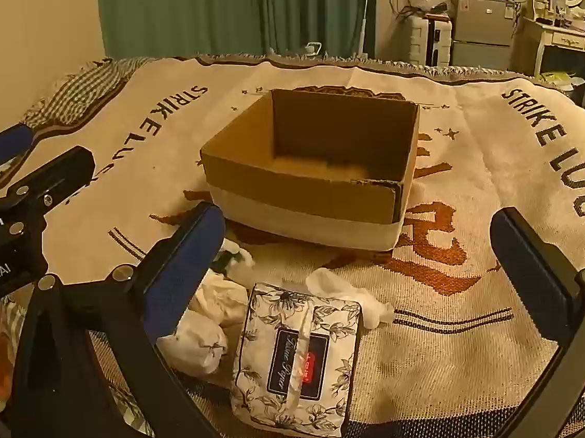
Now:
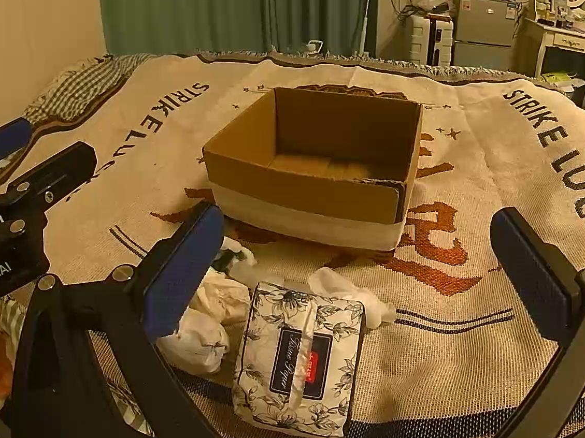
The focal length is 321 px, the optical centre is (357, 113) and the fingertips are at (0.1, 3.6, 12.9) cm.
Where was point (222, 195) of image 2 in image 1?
[220, 197]
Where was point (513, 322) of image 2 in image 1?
[511, 322]
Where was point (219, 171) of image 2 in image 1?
[217, 173]
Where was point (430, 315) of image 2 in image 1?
[429, 315]
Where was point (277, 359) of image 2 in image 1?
[275, 360]
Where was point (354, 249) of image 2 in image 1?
[352, 249]
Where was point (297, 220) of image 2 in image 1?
[294, 221]
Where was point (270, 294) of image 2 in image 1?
[267, 295]
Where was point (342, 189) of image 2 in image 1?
[339, 190]
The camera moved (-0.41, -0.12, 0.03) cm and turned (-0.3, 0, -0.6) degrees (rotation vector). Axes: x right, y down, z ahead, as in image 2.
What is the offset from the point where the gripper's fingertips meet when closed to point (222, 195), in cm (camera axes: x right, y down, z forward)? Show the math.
Same point in image 1: (220, 197)
Lens distortion: too large to triangulate
Depth ≈ 32.7 cm
Right of the camera ≈ -15.1 cm
Down from the camera ≈ 9.2 cm
From the fingertips = (right, down, depth) - fingertips = (-15.1, 9.2, 32.7) - (0.1, 3.6, 12.9) = (-15.2, 5.6, 19.8) cm
Between the fingers? no
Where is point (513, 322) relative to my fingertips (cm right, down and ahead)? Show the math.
Same point in image 1: (511, 322)
Lens distortion: too large to triangulate
Depth ≈ 21.8 cm
Right of the camera ≈ 14.0 cm
Down from the camera ≈ 18.8 cm
From the fingertips = (right, down, depth) - fingertips = (14.0, 18.8, 21.8) - (0.1, 3.6, 12.9) = (13.9, 15.2, 8.9) cm
Between the fingers? no
